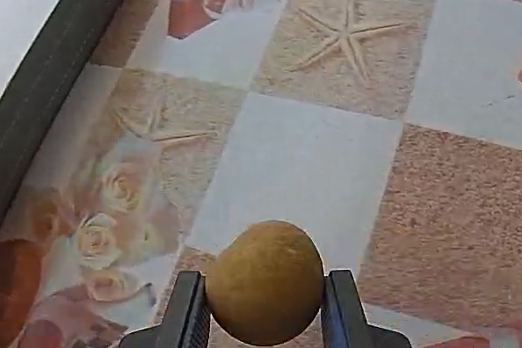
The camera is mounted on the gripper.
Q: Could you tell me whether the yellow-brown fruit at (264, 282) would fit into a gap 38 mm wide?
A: yes
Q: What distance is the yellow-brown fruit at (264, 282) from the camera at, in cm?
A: It's roughly 10.7 cm from the lens.
